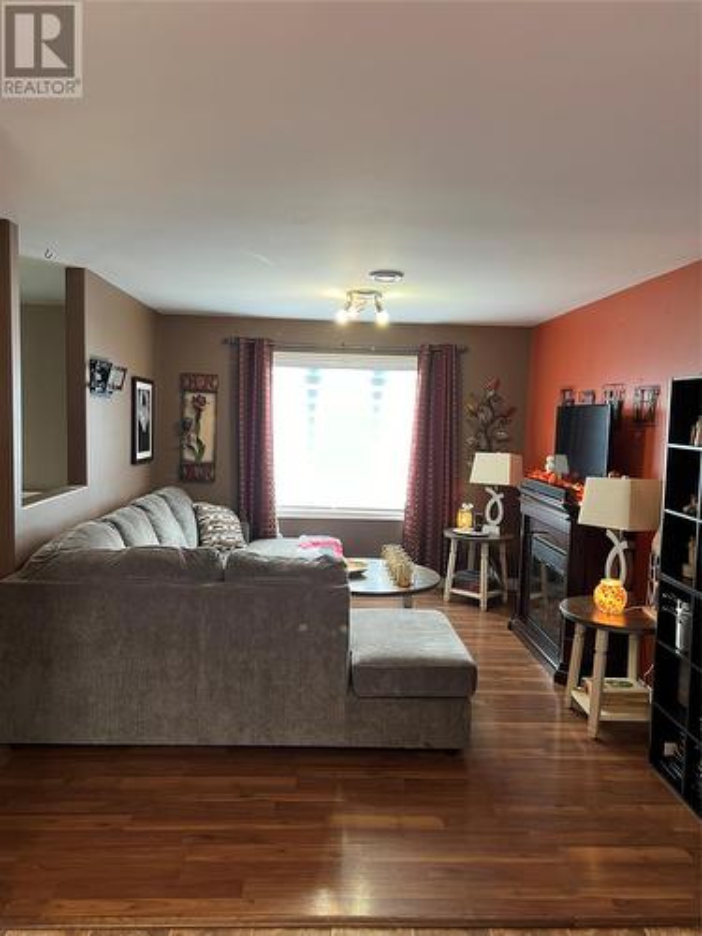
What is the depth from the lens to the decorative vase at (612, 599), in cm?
344.5
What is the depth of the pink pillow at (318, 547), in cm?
557.4
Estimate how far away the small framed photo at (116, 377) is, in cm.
471.1
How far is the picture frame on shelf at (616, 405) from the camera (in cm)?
419.9
